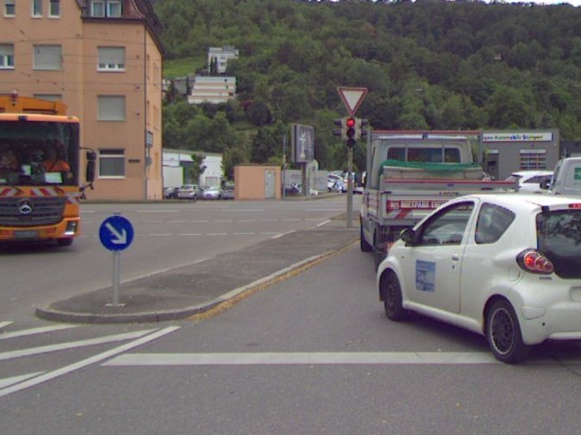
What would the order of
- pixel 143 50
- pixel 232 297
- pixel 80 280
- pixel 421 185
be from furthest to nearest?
pixel 143 50
pixel 421 185
pixel 80 280
pixel 232 297

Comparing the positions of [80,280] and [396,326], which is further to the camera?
[80,280]

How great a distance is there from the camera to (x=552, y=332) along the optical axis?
7063 millimetres

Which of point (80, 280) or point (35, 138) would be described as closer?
point (80, 280)

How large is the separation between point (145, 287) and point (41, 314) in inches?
73.0

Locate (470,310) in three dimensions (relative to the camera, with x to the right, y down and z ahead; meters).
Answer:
(1.68, 0.84, 7.80)

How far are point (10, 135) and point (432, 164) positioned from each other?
998 centimetres

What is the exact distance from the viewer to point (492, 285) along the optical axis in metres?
7.30

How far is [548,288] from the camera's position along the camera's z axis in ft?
23.2

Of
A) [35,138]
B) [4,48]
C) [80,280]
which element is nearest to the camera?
[80,280]

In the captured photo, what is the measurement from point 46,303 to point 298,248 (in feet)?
23.4

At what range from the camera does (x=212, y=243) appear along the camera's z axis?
59.0ft

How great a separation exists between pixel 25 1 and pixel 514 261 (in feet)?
179

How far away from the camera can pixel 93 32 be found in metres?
56.9

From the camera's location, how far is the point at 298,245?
1690 centimetres

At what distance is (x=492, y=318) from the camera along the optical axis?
285 inches

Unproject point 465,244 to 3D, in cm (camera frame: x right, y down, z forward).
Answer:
(166, 25, 786)

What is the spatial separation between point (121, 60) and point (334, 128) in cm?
3651

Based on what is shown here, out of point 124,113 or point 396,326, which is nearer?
point 396,326

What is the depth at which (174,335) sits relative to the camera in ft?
27.8

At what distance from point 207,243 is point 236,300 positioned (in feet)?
24.7

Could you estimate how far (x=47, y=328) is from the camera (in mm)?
9288

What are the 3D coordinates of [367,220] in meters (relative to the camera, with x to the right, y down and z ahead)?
(1.43, 0.04, 15.39)
